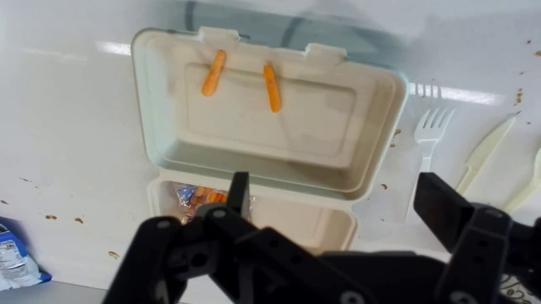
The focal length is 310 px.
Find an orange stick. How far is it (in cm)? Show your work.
Pixel: (213, 77)
Endpoints: (205, 96), (224, 51)
Size in pixels = √((224 − 205)² + (96 − 51)²) = 49 px
Real size ≈ 4.4 cm
Depth = focal length × real size ÷ size in pixels = 310 × 4.4 ÷ 49 = 27.8 cm
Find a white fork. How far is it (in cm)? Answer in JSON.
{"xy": [431, 128], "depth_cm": 29.4}
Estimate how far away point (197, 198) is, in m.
0.374
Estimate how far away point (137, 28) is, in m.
0.275
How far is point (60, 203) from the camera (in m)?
0.454
